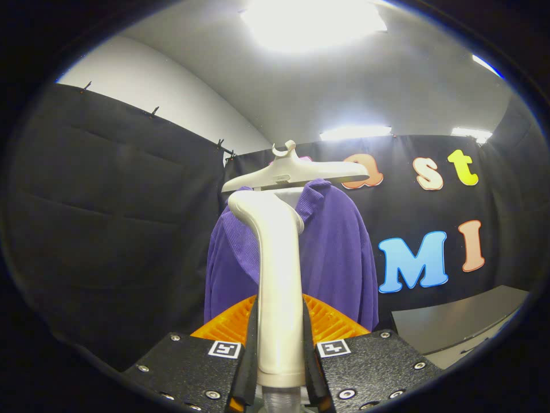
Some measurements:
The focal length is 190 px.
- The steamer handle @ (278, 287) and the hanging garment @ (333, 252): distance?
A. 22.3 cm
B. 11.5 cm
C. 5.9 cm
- A
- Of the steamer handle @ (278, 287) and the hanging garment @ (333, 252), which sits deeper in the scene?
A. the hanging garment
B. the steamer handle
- A
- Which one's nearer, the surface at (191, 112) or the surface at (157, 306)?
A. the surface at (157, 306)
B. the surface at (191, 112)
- A
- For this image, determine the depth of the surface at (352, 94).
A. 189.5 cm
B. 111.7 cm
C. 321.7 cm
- A
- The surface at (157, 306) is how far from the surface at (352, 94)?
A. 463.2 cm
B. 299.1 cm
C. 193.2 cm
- B
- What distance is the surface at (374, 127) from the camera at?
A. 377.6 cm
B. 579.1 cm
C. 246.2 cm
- C
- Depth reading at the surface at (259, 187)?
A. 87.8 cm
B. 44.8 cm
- B
